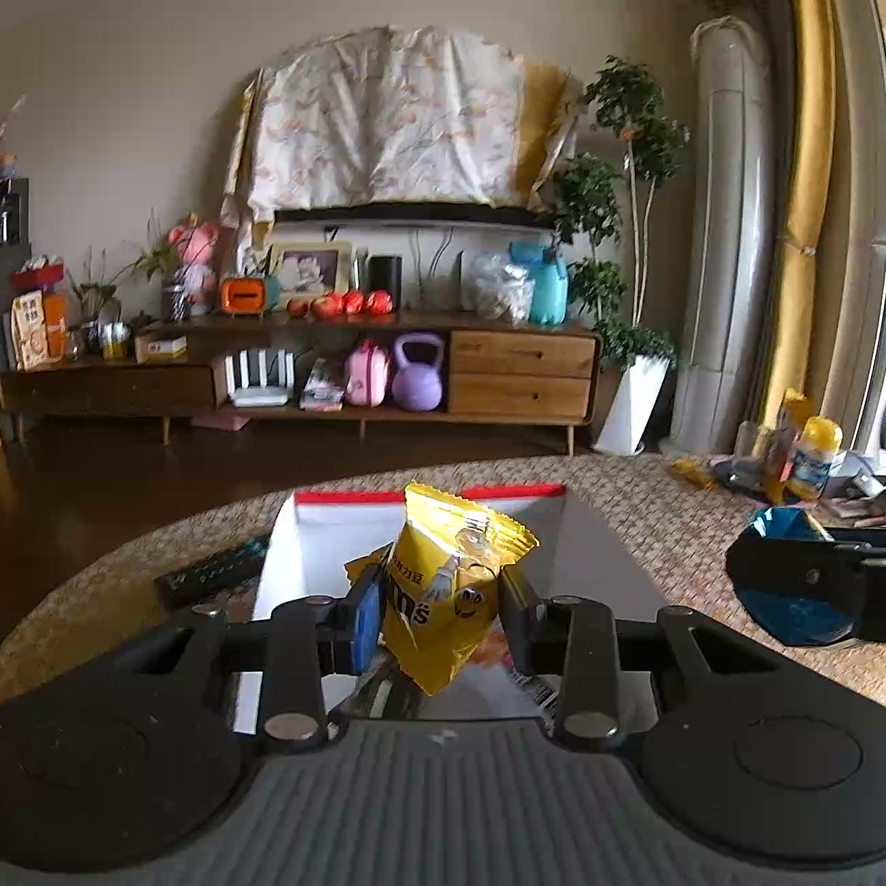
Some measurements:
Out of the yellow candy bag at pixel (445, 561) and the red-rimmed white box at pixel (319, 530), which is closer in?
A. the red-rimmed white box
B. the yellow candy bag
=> B
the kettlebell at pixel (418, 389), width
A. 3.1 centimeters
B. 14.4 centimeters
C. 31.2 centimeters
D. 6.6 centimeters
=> B
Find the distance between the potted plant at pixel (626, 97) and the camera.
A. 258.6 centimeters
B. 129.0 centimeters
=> B
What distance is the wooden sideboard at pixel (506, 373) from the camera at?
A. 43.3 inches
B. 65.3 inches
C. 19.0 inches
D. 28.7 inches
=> B
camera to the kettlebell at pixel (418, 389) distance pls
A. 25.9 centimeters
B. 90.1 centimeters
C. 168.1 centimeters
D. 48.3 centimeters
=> C
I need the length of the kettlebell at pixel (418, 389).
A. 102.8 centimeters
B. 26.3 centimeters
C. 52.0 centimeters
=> B
